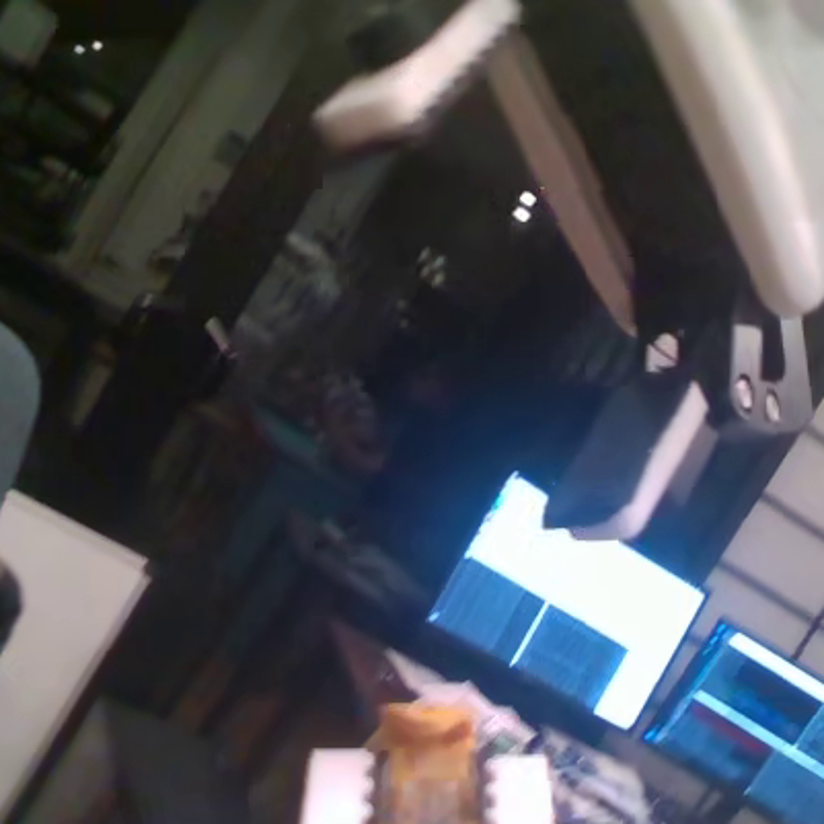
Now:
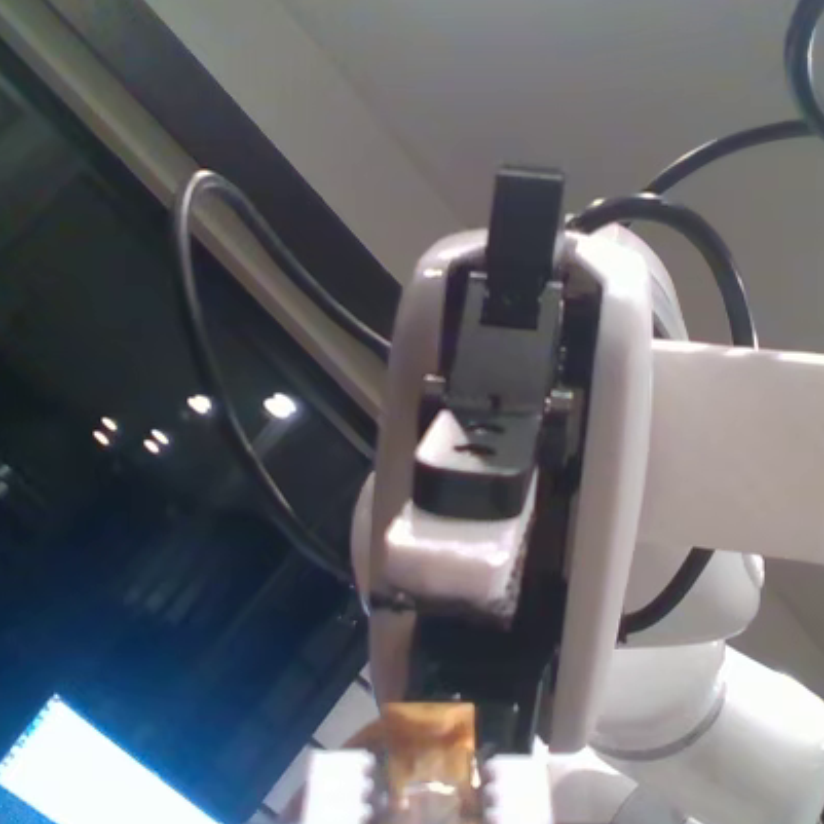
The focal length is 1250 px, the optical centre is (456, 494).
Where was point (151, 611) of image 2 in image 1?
[591, 382]
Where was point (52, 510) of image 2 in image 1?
[487, 296]
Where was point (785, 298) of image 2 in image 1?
out of view
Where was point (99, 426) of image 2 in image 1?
[518, 204]
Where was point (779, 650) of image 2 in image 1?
out of view
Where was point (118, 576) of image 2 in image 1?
[555, 352]
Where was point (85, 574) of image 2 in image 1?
[525, 354]
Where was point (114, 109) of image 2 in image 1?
out of view
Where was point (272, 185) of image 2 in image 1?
out of view
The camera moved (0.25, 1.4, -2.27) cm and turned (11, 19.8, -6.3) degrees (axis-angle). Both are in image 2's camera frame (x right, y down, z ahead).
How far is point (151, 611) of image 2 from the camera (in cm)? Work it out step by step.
Same point in image 1: (591, 382)
Lens distortion: small
Corrected for the turn = (591, 382) rotated by (-11, -19.8, 6.3) degrees = (150, 616)
Shift in y = 616 - 611 = 5 px, too small to triangulate
Estimated depth ≈ 293.6 cm
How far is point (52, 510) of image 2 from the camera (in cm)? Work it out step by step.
Same point in image 1: (487, 296)
Lens distortion: small
Corrected for the turn = (487, 296) rotated by (-11, -19.8, 6.3) degrees = (52, 516)
Shift in y = 516 - 510 = 6 px, too small to triangulate
Estimated depth ≈ 285.3 cm
